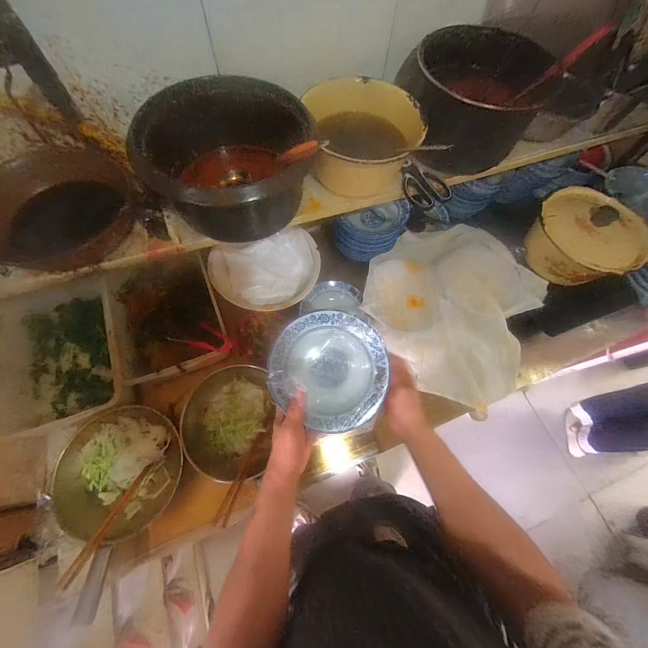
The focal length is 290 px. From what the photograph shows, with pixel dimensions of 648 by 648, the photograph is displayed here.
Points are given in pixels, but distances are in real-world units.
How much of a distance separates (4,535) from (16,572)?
0.063 meters

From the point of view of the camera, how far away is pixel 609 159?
81.1 centimetres

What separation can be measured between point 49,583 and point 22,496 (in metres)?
0.156

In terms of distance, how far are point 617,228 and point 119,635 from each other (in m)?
1.465

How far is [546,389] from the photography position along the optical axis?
141.0cm

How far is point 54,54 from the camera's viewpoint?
1.226 ft

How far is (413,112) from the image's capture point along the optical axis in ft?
1.588

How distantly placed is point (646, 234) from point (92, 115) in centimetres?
109.6

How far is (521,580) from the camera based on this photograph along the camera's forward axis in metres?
0.326

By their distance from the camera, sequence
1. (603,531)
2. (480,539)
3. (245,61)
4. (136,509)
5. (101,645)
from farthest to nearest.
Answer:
(603,531) → (101,645) → (136,509) → (245,61) → (480,539)

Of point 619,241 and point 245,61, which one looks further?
point 619,241

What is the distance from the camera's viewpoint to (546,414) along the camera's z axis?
1415 mm

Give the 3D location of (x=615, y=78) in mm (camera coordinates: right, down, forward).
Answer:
(616, -519, 612)

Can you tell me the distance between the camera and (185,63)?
433 millimetres

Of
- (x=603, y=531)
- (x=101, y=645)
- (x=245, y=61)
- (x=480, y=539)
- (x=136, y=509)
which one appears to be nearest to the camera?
(x=480, y=539)

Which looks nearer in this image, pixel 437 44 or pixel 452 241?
pixel 437 44

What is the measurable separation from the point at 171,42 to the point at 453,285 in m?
0.668

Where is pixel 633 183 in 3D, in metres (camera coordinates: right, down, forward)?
(0.824, -0.374, 0.771)

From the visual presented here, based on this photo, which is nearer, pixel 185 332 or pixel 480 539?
pixel 480 539

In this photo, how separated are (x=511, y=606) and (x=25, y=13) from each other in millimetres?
869

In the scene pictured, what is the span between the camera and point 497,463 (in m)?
1.422

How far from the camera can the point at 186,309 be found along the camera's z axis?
2.311 feet

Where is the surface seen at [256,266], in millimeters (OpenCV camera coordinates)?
(-173, -149, 747)
